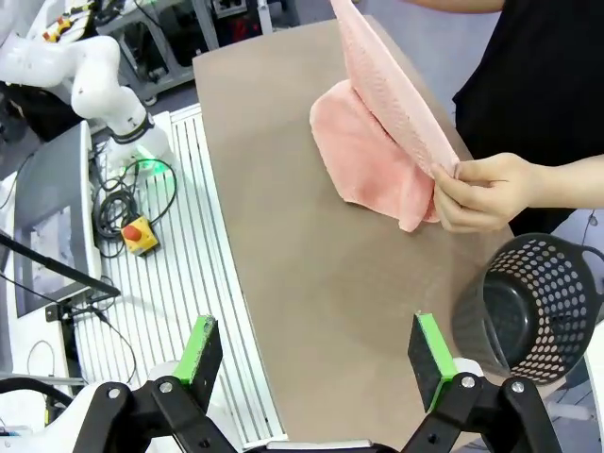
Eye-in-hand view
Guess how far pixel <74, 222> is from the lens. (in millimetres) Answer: Its depth is about 861 millimetres.
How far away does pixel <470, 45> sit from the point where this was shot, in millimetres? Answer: 2100 millimetres.
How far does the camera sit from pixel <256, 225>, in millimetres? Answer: It's 722 millimetres away.
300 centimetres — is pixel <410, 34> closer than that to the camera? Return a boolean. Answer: True
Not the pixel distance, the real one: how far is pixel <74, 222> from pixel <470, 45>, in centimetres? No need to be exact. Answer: Close to 269 centimetres.
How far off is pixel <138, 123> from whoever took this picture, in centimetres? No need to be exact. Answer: Looks like 83 centimetres.
